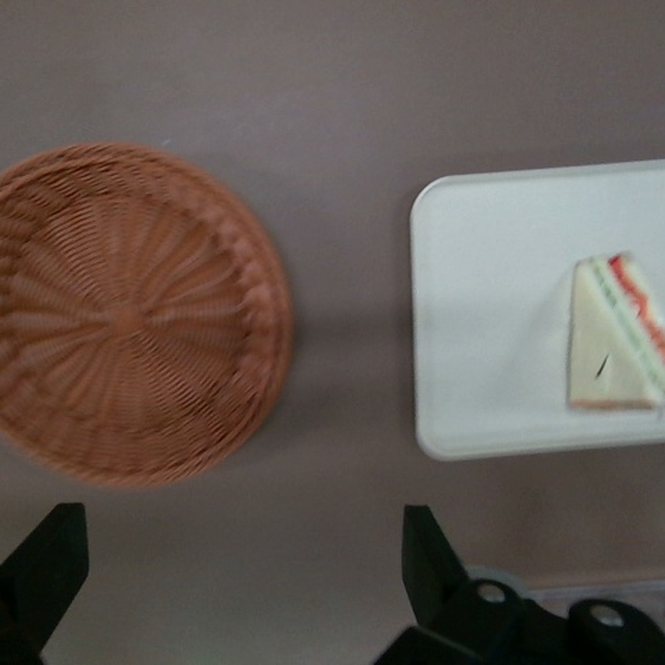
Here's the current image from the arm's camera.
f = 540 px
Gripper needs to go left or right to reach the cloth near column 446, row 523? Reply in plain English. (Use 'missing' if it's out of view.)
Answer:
missing
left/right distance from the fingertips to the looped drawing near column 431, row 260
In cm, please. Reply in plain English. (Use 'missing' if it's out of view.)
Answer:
missing
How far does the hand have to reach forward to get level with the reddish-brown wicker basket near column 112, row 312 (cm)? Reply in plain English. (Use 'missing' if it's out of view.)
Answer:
Estimated 33.2 centimeters.
